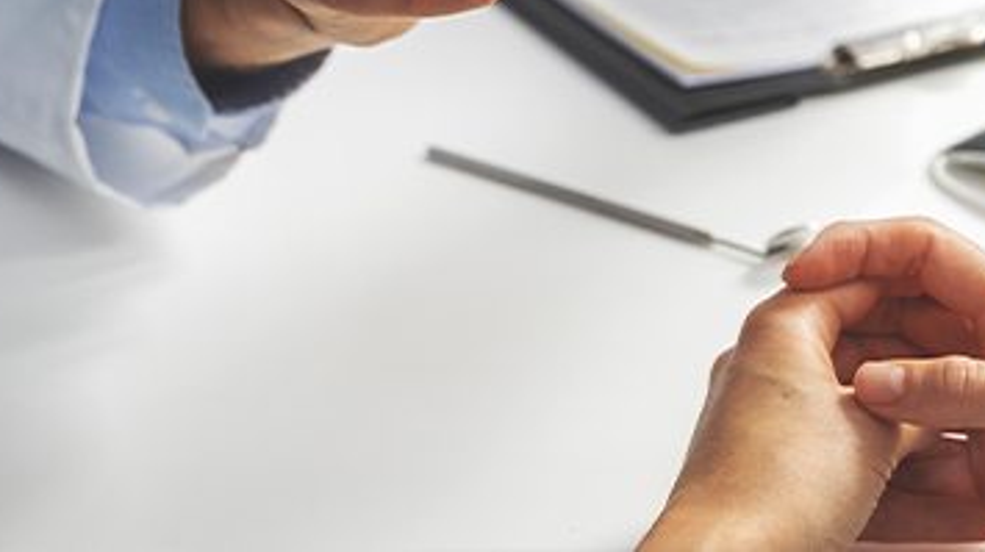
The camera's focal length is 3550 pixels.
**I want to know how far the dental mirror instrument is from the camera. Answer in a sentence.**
The dental mirror instrument sits 1.32 m from the camera.

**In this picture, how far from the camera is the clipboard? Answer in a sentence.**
The distance between the lens and the clipboard is 1.41 m.

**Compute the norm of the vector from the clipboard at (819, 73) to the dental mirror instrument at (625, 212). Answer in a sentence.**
A string stretched from the clipboard at (819, 73) to the dental mirror instrument at (625, 212) would measure 0.12 m.

